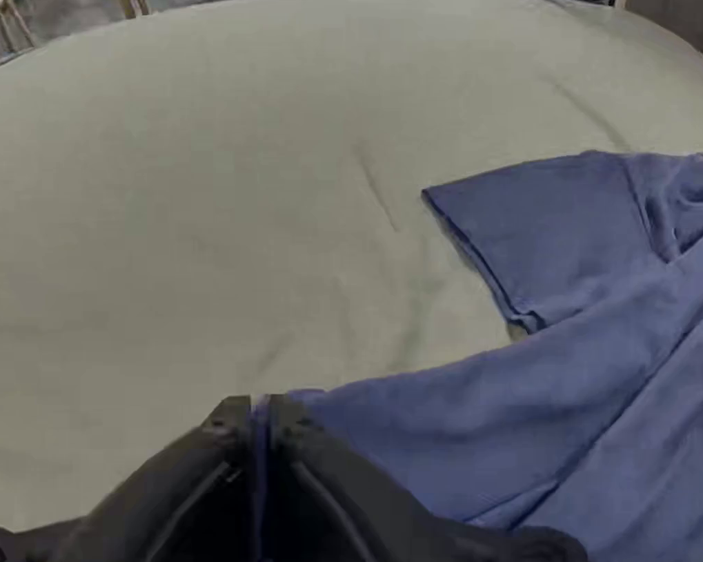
What's the z-distance of the spot at (336,285) from the camera in mm?
Answer: 248
Please tell me the depth of the spot at (333,303) as seen from the camera. In mm, please.
Answer: 239
What's the range from the camera to the spot at (323,41) in mm?
Answer: 485
How far back from the lens is the spot at (107,45) in mm?
Answer: 511
What's the distance from my viewpoint to the spot at (128,103) in mm?
Answer: 379
